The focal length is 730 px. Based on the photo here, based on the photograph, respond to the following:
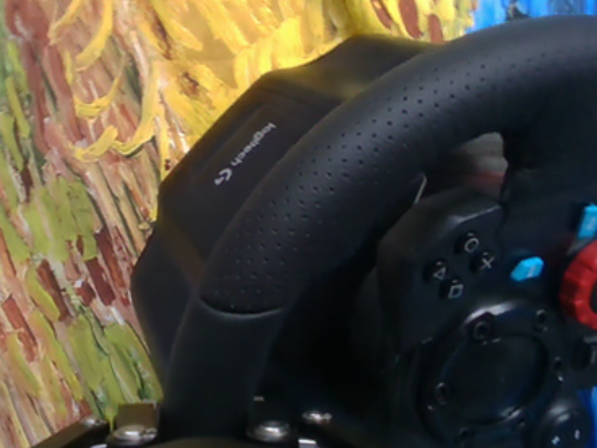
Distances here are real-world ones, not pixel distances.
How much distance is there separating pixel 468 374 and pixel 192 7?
0.353m

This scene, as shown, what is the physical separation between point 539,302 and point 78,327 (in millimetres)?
321

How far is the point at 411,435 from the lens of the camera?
27.5 cm

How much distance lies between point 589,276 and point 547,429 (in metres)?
0.066

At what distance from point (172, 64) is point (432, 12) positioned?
17.8 centimetres

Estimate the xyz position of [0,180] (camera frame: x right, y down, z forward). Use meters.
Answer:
(-0.214, -0.031, 0.509)

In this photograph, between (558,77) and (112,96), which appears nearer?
(558,77)

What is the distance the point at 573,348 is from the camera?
28.3 centimetres

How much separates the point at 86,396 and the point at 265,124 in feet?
0.733

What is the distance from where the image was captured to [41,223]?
0.500 metres

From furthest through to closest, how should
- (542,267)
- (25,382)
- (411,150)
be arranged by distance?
(25,382)
(542,267)
(411,150)

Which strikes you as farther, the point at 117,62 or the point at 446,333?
the point at 117,62

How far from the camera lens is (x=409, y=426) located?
0.274 meters

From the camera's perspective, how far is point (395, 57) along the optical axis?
393 mm

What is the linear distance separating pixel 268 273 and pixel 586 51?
11.3 cm

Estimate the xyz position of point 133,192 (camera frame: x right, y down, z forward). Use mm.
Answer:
(-113, -22, 496)

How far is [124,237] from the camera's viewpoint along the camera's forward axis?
1.610 ft

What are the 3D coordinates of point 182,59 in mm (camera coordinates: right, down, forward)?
(-82, -117, 511)

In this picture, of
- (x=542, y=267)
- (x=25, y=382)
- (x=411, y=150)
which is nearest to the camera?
(x=411, y=150)

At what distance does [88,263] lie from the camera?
1.608 ft

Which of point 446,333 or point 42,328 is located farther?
point 42,328

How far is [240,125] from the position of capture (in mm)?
407

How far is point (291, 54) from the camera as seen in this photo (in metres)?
0.500
